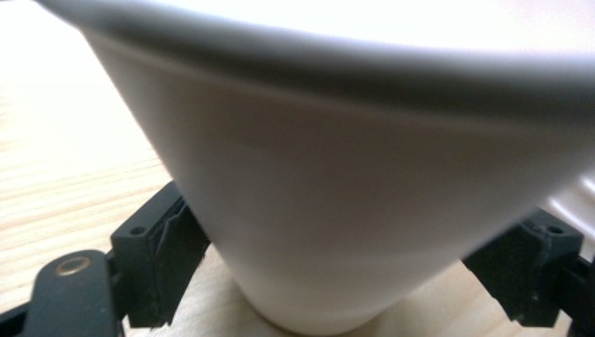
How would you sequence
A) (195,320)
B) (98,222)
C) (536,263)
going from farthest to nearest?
(98,222) > (195,320) > (536,263)

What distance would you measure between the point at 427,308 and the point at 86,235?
13.8 cm

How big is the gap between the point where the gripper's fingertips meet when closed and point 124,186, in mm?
96

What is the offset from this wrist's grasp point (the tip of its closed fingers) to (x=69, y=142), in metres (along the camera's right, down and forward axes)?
(-0.130, -0.021, 0.046)

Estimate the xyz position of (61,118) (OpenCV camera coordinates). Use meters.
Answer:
(-0.135, -0.029, 0.172)

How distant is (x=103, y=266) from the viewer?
6.0 cm

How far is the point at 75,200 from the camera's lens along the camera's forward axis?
13.6cm

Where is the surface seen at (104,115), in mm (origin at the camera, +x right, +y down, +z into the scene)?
(-112, -31, 175)

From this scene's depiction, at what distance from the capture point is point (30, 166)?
0.148 meters

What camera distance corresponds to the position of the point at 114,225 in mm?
128

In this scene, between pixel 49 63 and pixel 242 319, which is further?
pixel 49 63

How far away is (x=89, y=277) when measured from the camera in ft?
0.187

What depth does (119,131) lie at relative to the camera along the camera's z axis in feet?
0.550

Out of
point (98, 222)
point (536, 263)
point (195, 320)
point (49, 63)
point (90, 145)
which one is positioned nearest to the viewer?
point (536, 263)

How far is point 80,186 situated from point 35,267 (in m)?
0.040

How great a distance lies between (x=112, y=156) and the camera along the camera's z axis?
0.508ft

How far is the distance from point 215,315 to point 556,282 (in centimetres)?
9.8

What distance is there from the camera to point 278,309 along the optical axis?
0.278 ft

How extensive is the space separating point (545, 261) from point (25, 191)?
190 mm

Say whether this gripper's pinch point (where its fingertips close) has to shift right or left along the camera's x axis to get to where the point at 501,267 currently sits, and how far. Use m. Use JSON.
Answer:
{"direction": "right", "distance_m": 0.037}

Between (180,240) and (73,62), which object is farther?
(73,62)

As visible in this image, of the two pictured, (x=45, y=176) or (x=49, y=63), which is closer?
(x=45, y=176)

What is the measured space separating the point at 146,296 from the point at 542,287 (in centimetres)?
8.3

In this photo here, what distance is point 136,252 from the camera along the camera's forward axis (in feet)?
0.207

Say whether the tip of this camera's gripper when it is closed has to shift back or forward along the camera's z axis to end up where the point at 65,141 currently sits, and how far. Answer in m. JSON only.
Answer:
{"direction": "forward", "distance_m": 0.047}

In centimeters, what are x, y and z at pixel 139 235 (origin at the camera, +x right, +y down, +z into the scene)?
(-3.3, 1.4, 6.3)
